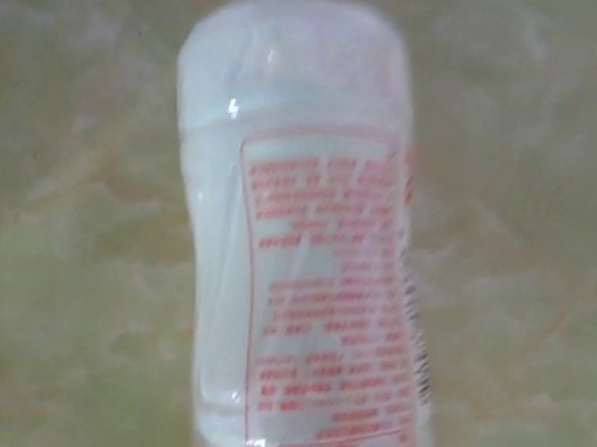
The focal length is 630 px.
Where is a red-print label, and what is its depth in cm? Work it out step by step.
Location: (335, 379)
Opposite edges: (247, 388), (422, 386)
Size in the image = sqrt((422 - 247)^2 + (388 - 386)^2) = 175 px
Actual size: about 3.7 cm
Distance = focal length * actual size / size in the image = 630 * 3.7 / 175 = 13.3 cm
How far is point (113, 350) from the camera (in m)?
0.175
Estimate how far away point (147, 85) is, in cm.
19.0
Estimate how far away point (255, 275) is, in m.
0.125
